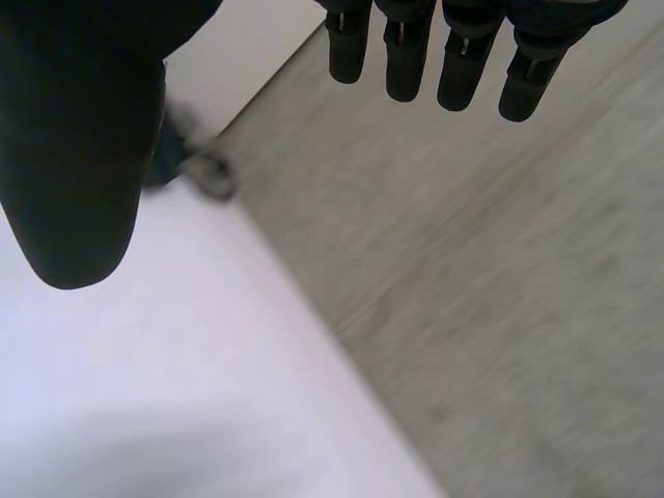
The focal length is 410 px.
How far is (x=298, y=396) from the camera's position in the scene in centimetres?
47.9

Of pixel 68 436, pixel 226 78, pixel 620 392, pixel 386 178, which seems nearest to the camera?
pixel 68 436

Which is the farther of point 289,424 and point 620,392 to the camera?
point 620,392

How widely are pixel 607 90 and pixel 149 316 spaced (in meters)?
0.723

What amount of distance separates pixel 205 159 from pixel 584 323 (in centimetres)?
73.2

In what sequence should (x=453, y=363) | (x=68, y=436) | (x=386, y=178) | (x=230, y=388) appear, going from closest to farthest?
(x=68, y=436) → (x=230, y=388) → (x=453, y=363) → (x=386, y=178)

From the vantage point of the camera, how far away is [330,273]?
767 mm

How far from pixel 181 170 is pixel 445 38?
56.6 centimetres

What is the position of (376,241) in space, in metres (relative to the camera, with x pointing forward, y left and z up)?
(0.742, -0.086, 0.008)

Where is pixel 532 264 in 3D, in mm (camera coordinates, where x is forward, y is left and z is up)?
(615, -308, -28)

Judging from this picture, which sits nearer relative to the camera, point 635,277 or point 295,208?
point 635,277

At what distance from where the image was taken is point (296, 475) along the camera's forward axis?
1.206ft

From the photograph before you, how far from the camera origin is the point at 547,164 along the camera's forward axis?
2.112 ft

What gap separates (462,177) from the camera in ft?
2.302

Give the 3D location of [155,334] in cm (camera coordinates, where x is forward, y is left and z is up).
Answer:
(36.4, 15.5, -7.9)

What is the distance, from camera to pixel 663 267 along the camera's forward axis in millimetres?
542

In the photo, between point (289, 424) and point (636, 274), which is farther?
point (636, 274)

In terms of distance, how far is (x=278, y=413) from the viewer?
420 mm

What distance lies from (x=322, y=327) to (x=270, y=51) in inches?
24.78

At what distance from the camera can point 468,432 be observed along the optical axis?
0.593m

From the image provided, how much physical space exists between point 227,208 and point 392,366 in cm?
46.2

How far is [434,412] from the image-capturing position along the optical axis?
0.621 metres

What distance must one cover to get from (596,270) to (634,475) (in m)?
0.260
